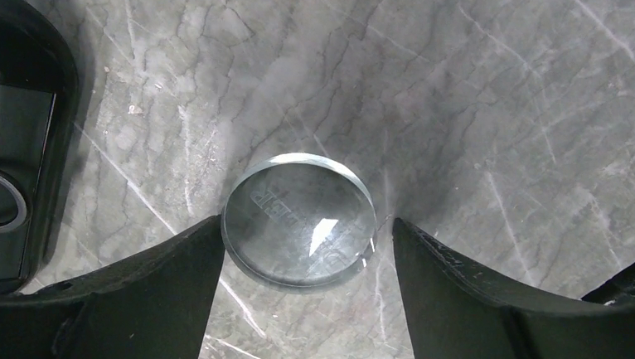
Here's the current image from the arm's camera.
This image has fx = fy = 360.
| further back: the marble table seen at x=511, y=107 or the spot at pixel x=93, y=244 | the spot at pixel x=93, y=244 |
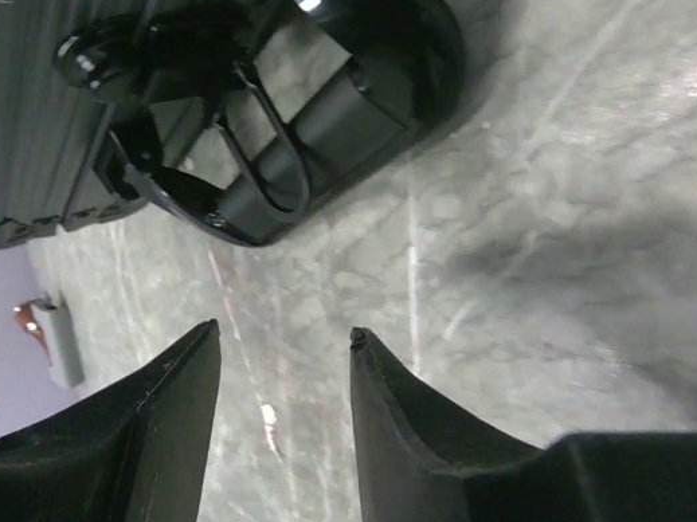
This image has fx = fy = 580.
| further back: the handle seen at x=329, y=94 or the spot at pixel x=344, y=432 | the spot at pixel x=344, y=432 |
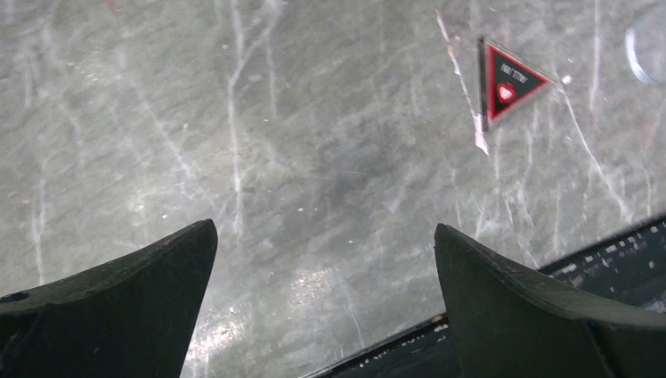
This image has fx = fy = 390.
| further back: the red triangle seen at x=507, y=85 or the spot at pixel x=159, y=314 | the red triangle seen at x=507, y=85 |
